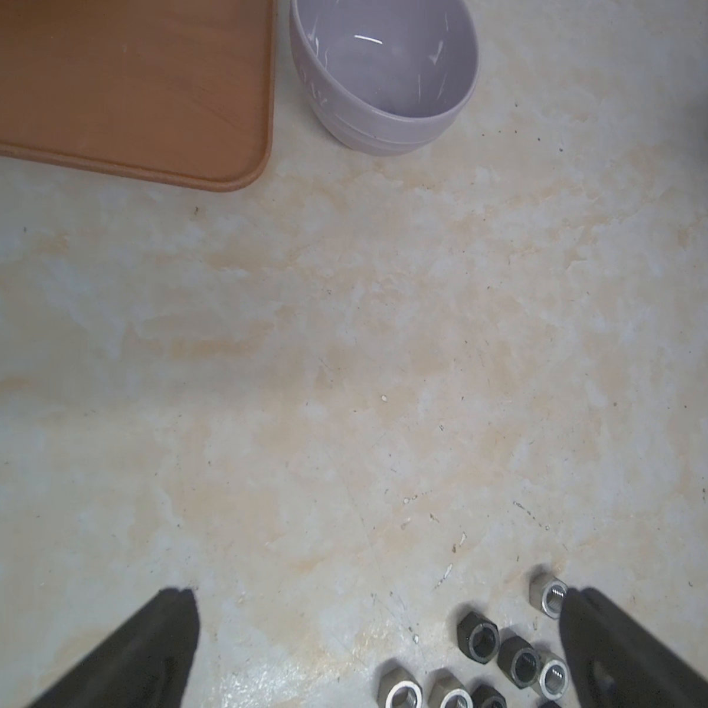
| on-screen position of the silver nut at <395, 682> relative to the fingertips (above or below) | Below. |
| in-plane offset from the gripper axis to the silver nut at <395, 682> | 16 mm to the right / 168 mm down. |
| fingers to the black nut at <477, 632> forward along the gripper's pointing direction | 96 mm. |
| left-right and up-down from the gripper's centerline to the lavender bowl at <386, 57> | 13 mm to the right / 146 mm up. |
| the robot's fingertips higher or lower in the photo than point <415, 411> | Lower. |
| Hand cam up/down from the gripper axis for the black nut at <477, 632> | Down. |
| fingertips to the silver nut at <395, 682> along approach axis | 69 mm. |
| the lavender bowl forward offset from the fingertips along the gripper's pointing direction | 264 mm. |
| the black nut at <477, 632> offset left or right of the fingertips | 71 mm to the right. |
